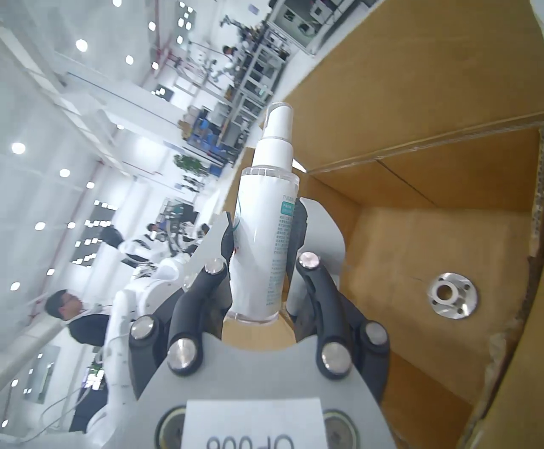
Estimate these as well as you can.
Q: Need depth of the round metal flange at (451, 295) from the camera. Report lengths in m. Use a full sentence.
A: The range from the camera to the round metal flange at (451, 295) is 0.24 m.
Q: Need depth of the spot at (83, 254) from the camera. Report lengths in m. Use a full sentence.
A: The range from the camera to the spot at (83, 254) is 6.62 m.
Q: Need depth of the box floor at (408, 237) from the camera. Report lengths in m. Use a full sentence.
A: The range from the camera to the box floor at (408, 237) is 0.32 m.
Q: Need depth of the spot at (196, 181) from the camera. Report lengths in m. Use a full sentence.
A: The range from the camera to the spot at (196, 181) is 7.32 m.
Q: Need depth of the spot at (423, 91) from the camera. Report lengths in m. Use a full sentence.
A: The range from the camera to the spot at (423, 91) is 0.15 m.
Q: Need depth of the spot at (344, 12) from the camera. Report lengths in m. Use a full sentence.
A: The range from the camera to the spot at (344, 12) is 2.55 m.
